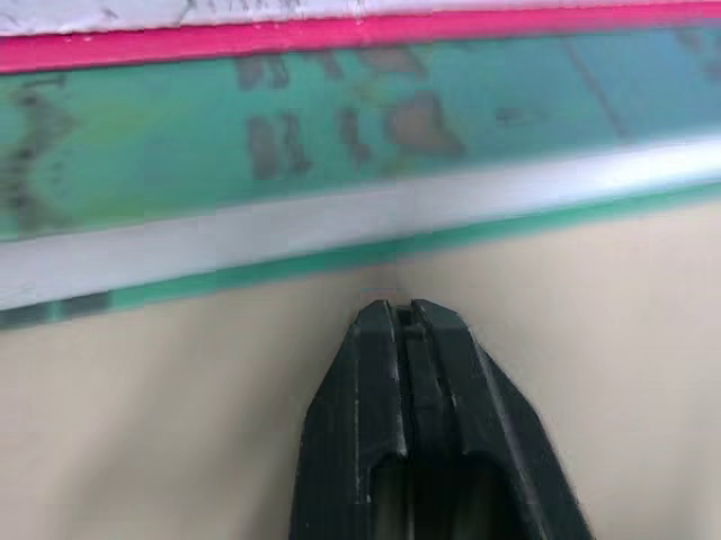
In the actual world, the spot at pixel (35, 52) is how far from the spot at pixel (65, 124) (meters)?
0.017

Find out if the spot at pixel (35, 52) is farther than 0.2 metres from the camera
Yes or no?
No

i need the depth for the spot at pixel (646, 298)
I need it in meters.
0.112

